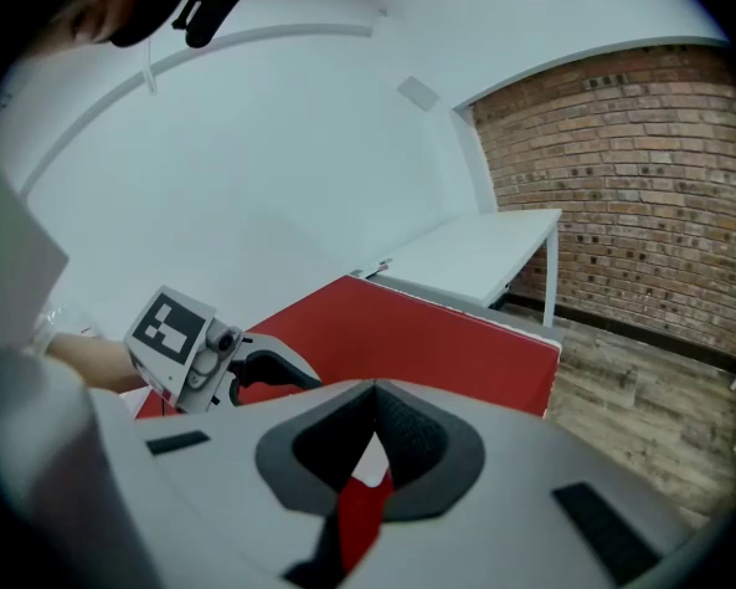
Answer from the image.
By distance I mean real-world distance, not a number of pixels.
How far would I have to move to get from pixel (488, 269) to pixel (437, 191) in a straight line? Round it. Say it as you would aloud. eighty centimetres
How far would I have to move to get from pixel (200, 213) to pixel (216, 353) in a straight line? Round it. Say it as you would aloud. seventy-nine centimetres
How far would I have to move to get from pixel (451, 183) to pixel (319, 266) in a straight line? Round it. Say it as you would aloud. ninety-seven centimetres
pixel (437, 191) vs pixel (319, 266), which is further away pixel (437, 191)
